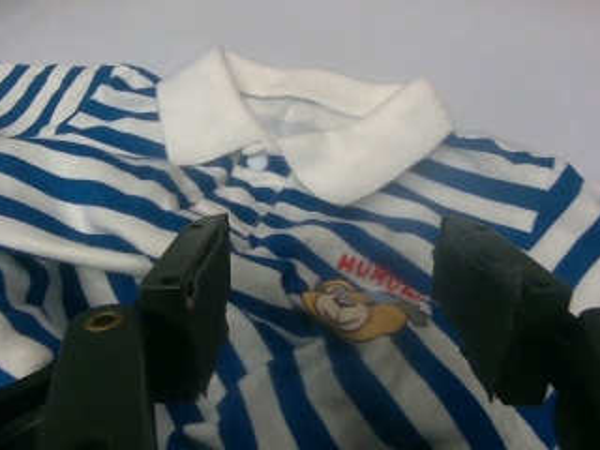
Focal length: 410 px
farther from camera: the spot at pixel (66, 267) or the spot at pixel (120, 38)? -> The spot at pixel (120, 38).
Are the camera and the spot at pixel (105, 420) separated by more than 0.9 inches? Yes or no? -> Yes.
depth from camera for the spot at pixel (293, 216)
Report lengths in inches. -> 6.3 inches.
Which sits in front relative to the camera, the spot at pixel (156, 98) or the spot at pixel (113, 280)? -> The spot at pixel (113, 280).
